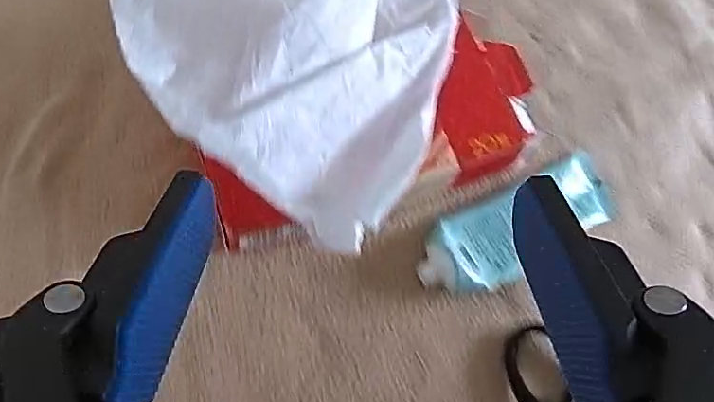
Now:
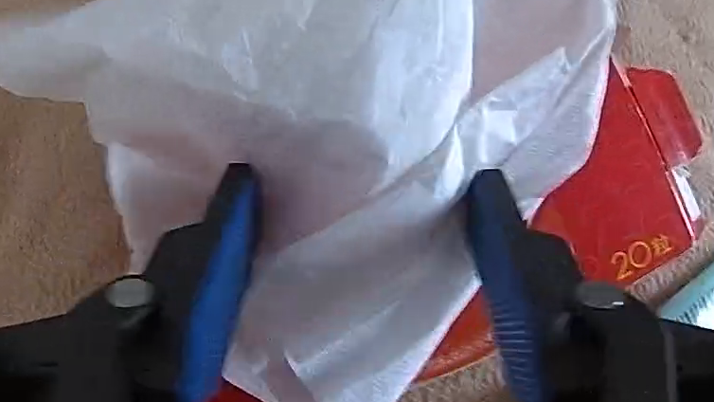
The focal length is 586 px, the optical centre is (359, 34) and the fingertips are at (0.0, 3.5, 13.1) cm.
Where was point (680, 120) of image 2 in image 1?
[513, 71]
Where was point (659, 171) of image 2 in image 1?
[498, 97]
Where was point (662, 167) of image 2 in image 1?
[500, 95]
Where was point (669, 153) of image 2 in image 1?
[505, 88]
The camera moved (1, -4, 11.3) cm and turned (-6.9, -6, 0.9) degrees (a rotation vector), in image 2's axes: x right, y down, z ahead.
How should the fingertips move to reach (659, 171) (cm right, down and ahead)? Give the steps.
In image 1: (498, 97)
Lens distortion: too large to triangulate
Estimated depth ≈ 13.6 cm
Right of the camera ≈ 7.9 cm
Down from the camera ≈ 3.6 cm
From the fingertips = (right, down, depth) - fingertips = (7.9, 3.6, 13.6) - (0.0, 3.5, 13.1) = (7.9, 0.1, 0.5) cm
If I closed now, would that point be between the fingertips? no
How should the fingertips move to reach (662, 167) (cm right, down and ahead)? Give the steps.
In image 1: (500, 95)
Lens distortion: too large to triangulate
Estimated depth ≈ 13.6 cm
Right of the camera ≈ 8.0 cm
Down from the camera ≈ 3.5 cm
From the fingertips = (right, down, depth) - fingertips = (8.0, 3.5, 13.6) - (0.0, 3.5, 13.1) = (8.0, 0.0, 0.5) cm
If I closed now, would that point be between the fingertips? no
